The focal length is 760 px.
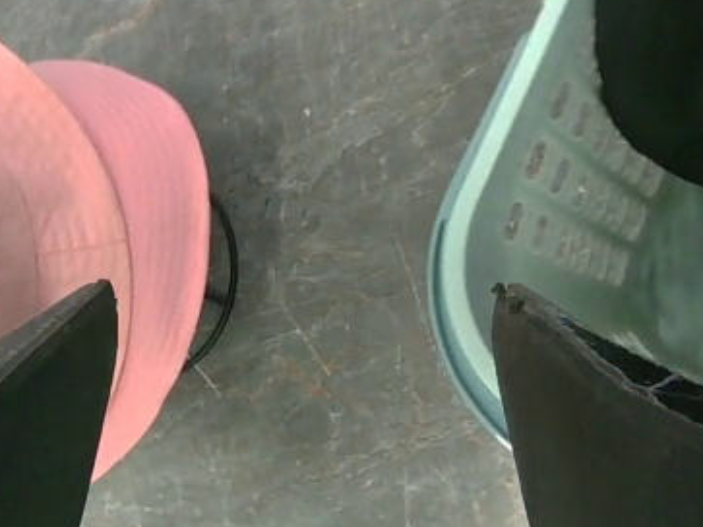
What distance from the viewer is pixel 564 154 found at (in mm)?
273

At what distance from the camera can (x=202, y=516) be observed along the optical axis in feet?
1.648

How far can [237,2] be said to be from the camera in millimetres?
542

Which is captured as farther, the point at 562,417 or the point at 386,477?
the point at 386,477

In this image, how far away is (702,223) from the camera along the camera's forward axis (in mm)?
356

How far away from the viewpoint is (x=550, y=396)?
11.8 centimetres

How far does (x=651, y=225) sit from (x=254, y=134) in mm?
271

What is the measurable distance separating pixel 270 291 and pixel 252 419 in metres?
0.083

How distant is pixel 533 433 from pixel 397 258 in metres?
0.321

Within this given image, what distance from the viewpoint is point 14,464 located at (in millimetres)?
97

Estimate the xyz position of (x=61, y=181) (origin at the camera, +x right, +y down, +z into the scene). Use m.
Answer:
(-0.142, -0.040, 0.360)

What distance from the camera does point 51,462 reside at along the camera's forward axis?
0.110m

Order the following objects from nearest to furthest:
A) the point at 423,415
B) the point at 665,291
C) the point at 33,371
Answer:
the point at 33,371, the point at 665,291, the point at 423,415

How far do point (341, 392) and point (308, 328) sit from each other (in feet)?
0.150

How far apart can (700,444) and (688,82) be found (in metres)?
0.210

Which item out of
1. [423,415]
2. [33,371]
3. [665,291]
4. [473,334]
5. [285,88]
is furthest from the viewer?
[285,88]

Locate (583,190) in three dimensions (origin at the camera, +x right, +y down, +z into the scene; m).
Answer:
(0.090, -0.028, 0.297)

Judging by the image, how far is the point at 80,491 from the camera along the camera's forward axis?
127mm

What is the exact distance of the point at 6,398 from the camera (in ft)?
0.307

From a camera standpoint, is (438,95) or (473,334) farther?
(438,95)

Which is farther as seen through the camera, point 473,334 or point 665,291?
point 665,291

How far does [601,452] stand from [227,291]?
0.429 metres

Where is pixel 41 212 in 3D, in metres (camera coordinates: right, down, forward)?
(-0.146, -0.024, 0.349)
